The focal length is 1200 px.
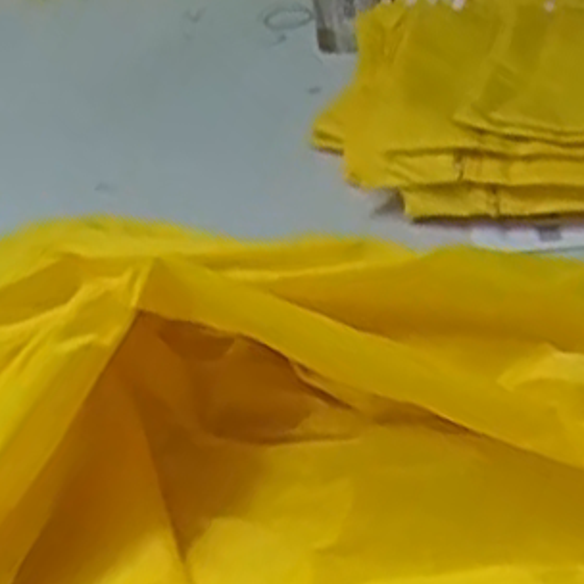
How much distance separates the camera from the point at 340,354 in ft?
2.102

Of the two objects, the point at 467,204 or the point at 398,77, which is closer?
the point at 467,204

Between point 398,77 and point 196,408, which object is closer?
point 196,408

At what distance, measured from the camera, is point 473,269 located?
26.26 inches

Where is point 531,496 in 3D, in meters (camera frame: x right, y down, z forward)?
(0.133, 0.114, 0.660)

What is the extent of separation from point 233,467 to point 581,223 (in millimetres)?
359

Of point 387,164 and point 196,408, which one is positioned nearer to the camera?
point 196,408

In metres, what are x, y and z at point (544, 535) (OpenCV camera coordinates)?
(0.142, 0.137, 0.666)

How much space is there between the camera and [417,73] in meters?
1.039

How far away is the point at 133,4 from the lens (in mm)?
1405

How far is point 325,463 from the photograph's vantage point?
2.337ft

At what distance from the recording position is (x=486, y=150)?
0.936 m

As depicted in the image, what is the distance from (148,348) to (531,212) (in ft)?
1.079

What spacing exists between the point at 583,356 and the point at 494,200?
0.922ft

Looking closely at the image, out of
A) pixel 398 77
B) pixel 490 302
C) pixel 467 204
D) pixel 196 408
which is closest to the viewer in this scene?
pixel 490 302

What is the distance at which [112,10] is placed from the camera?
55.50 inches

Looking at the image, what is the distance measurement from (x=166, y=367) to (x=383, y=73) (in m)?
0.398

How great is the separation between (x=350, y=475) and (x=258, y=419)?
0.249 ft

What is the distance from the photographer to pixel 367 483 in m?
0.692

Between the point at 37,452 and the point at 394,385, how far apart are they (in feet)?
0.630

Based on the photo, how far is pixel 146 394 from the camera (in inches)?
30.38

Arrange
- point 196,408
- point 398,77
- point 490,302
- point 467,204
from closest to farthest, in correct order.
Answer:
point 490,302, point 196,408, point 467,204, point 398,77

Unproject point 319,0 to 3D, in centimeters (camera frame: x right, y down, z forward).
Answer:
(2.9, -29.9, 122.7)
